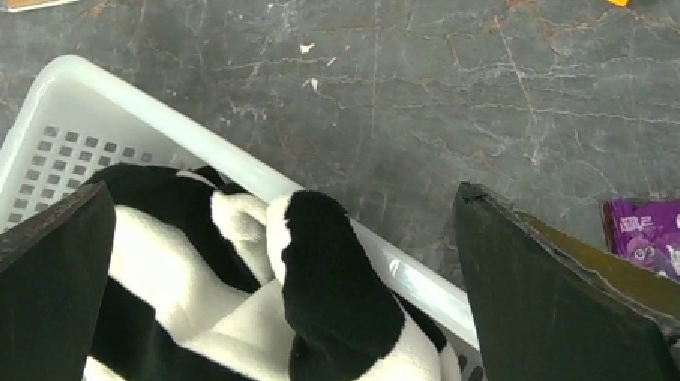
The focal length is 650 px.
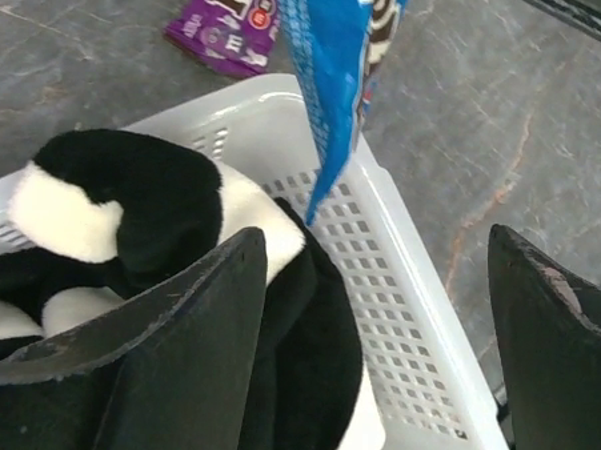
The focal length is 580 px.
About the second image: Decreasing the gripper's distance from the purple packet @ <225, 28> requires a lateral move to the left.
